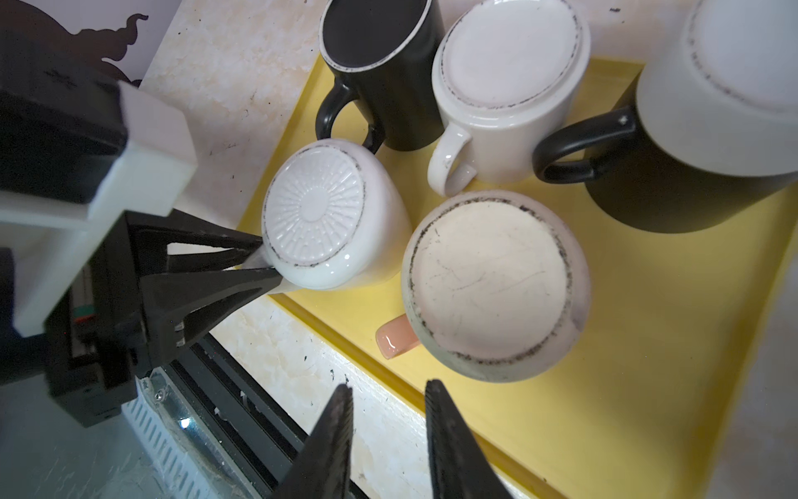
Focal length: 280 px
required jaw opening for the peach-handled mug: 78 millimeters
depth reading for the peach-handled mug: 121 millimeters
